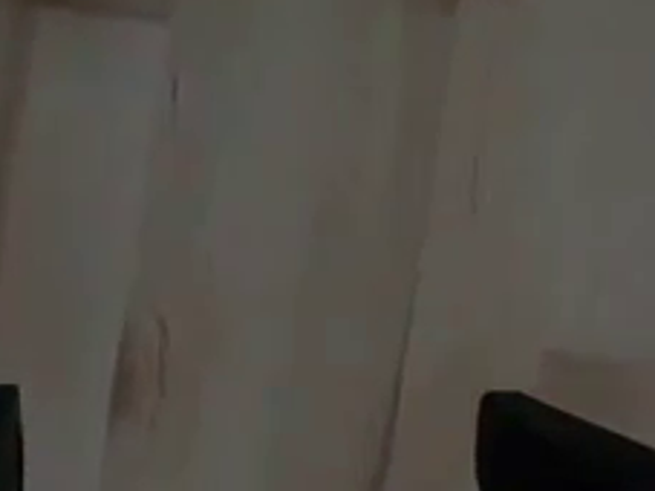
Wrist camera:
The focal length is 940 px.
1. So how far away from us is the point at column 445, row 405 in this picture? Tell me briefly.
Around 31.6 cm.
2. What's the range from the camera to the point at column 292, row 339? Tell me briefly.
Depth: 30.4 cm.
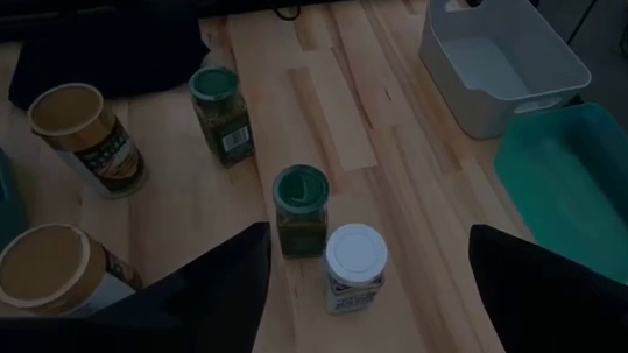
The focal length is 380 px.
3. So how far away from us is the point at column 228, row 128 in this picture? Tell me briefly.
Around 38.5 cm.
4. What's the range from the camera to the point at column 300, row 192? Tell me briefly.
Depth: 29.9 cm.
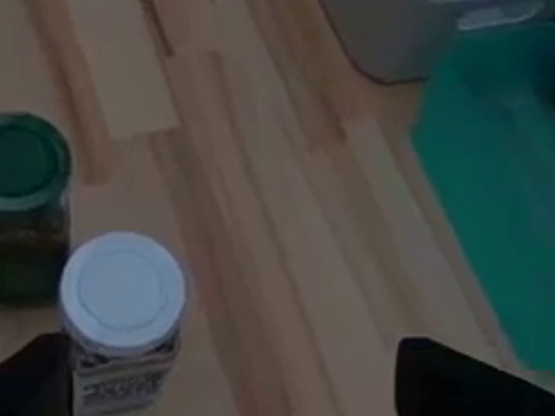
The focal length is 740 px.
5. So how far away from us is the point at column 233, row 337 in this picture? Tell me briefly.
Around 37.5 cm.
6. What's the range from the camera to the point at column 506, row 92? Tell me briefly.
Depth: 49.7 cm.
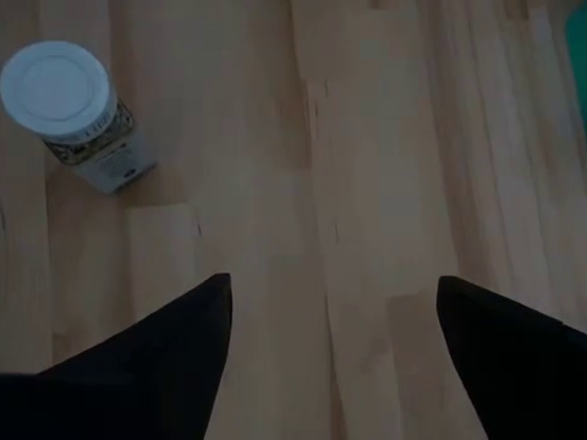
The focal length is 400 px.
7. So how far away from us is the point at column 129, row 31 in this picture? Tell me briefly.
Around 29.6 cm.
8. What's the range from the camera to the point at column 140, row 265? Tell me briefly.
Depth: 27.3 cm.
